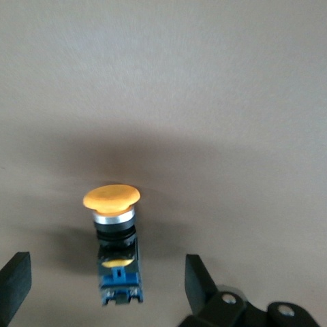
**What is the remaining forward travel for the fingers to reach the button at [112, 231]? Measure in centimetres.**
1.5 cm

